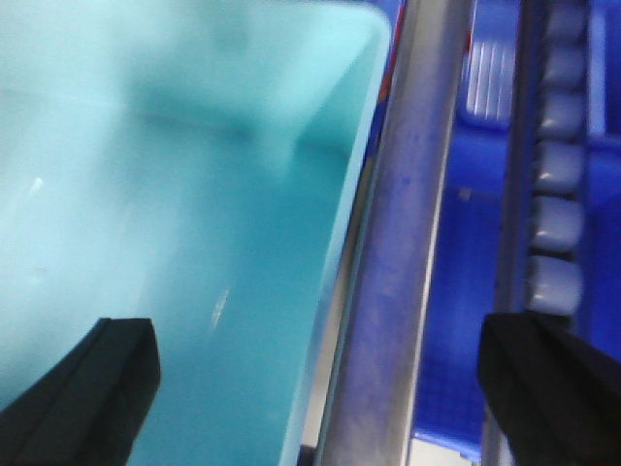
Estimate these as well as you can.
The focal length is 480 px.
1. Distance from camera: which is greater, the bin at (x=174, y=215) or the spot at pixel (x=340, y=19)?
the bin at (x=174, y=215)
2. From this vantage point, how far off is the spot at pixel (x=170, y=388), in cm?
approximately 23.9 cm
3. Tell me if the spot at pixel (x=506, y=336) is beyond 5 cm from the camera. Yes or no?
yes
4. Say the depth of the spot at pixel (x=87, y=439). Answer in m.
approximately 0.077 m
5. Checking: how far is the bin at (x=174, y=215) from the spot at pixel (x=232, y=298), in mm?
approximately 58 mm
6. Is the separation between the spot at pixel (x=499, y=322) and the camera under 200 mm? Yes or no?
yes
